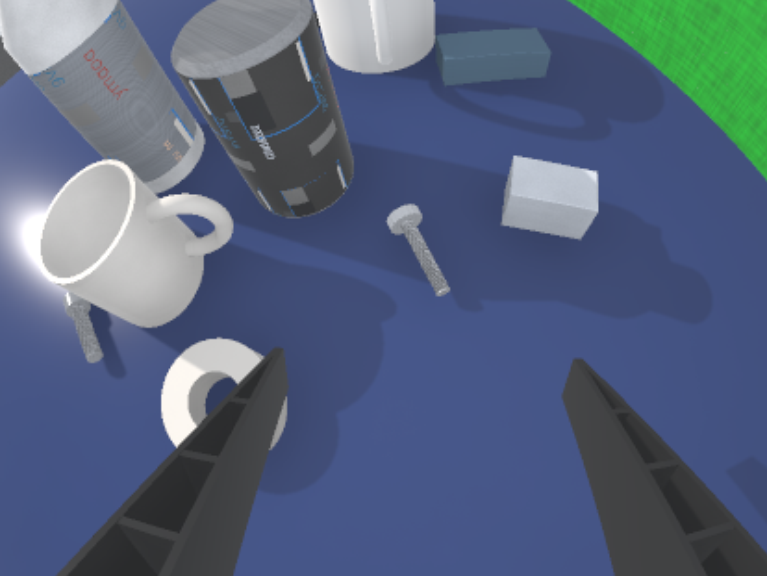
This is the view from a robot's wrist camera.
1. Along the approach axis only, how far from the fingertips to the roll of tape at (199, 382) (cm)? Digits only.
5.6
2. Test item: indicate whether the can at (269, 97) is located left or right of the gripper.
left
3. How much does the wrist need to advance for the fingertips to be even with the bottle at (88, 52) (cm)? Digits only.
8.7
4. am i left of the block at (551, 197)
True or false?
true
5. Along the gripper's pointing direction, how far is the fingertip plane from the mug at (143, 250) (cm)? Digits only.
6.8
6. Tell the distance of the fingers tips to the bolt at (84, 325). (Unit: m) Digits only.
0.232
